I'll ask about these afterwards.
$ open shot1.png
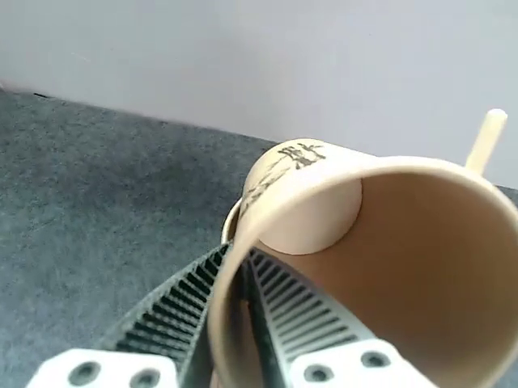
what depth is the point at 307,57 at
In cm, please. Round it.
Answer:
In camera coordinates, the point at 307,57 has a depth of 33 cm.
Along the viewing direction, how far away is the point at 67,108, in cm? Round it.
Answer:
The estimated depth of the point at 67,108 from the camera is 43 cm.
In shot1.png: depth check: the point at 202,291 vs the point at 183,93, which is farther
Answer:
Checking the point at 202,291 against the point at 183,93, the farther from the camera turns out to be the point at 183,93.
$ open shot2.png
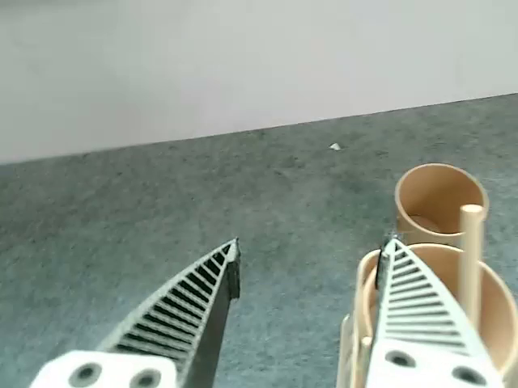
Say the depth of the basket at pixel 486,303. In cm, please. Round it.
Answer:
Looking through the camera, the basket at pixel 486,303 is about 20 cm away.
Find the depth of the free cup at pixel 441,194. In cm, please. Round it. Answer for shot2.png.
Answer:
Measured from the camera, the free cup at pixel 441,194 is 37 cm away.
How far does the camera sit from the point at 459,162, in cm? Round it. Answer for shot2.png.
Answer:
The distance from the camera to the point at 459,162 is 44 cm.
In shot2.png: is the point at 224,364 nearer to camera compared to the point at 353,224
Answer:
yes
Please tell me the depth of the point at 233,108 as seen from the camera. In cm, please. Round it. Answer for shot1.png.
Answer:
Seen from the camera, the point at 233,108 lies at a depth of 41 cm.
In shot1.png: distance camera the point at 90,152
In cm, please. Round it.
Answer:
From where the picture was taken, the point at 90,152 is about 39 cm away.
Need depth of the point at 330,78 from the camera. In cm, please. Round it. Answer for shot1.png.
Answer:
In camera coordinates, the point at 330,78 has a depth of 34 cm.
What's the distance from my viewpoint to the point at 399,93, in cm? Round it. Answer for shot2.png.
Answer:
The point at 399,93 is at a depth of 49 cm.
